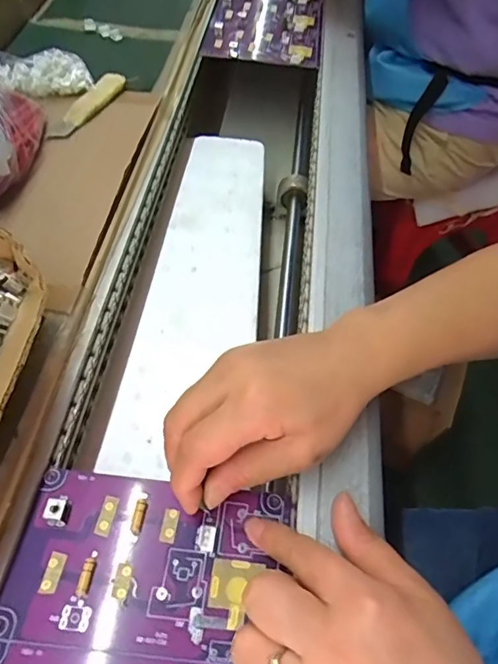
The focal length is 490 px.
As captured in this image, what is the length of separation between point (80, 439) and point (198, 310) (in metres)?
0.144

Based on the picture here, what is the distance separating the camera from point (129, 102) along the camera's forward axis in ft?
1.632

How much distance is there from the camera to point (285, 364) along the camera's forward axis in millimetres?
258

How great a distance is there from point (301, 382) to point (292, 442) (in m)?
0.032

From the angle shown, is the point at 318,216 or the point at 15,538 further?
the point at 318,216

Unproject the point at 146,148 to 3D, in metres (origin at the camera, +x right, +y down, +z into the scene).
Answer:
(-0.095, -0.171, 0.457)

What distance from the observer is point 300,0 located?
71.0 cm

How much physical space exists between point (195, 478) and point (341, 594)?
8.6cm

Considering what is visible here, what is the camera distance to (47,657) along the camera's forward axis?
0.815 ft

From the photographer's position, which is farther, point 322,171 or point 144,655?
point 322,171

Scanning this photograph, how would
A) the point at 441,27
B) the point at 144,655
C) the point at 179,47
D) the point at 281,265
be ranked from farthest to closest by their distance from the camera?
the point at 441,27
the point at 179,47
the point at 281,265
the point at 144,655

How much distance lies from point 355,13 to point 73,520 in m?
0.695

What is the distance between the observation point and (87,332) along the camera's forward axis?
1.141 ft

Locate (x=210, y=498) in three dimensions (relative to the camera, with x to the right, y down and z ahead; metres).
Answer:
(-0.020, 0.089, 0.270)

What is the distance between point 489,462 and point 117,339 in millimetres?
1031

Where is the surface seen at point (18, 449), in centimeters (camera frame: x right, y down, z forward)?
(-13.1, 6.7, 29.2)

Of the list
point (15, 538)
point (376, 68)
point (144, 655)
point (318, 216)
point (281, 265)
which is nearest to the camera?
point (144, 655)

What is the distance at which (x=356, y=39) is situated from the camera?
614mm

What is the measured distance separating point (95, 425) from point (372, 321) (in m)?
0.206

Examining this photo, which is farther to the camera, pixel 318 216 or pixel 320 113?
pixel 320 113

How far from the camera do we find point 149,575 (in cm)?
26.8

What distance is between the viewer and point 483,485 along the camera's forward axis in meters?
1.147

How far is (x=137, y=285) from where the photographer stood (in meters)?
0.426
